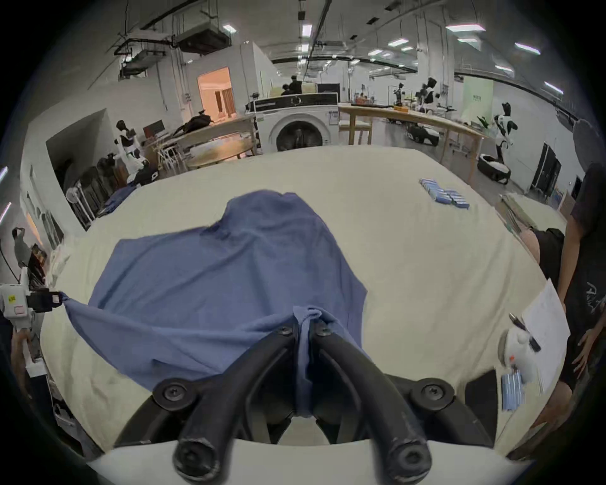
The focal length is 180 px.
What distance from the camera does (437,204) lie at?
1.312 ft

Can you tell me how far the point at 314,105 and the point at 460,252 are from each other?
1218mm

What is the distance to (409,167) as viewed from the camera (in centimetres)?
58.7

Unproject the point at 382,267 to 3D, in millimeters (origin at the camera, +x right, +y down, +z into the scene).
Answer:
(132, 42, 278)

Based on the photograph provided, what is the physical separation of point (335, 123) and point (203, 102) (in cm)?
600.7

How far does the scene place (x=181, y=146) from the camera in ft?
4.014

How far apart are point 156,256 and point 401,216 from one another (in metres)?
0.570

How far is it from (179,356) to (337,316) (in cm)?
20.0

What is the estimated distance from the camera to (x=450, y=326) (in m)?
0.187

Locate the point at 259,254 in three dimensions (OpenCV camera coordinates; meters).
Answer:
(-0.073, 0.020, 0.298)

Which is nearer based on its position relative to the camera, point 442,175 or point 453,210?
point 453,210

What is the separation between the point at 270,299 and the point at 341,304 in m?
0.099

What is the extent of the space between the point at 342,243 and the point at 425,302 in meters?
0.176

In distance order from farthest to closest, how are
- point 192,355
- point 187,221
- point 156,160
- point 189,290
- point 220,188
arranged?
point 156,160, point 220,188, point 187,221, point 189,290, point 192,355

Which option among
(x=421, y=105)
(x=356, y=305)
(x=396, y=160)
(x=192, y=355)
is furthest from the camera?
(x=421, y=105)

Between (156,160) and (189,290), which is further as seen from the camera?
(156,160)

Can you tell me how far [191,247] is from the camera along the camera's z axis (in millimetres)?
332

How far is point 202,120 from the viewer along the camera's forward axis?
1130mm

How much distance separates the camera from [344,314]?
8.61 inches

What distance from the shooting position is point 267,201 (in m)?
0.371

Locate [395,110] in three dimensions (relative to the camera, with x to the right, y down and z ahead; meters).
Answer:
(0.730, -1.032, 1.033)

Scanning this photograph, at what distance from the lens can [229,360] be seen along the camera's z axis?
147 millimetres

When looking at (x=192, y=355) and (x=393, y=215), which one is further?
(x=393, y=215)
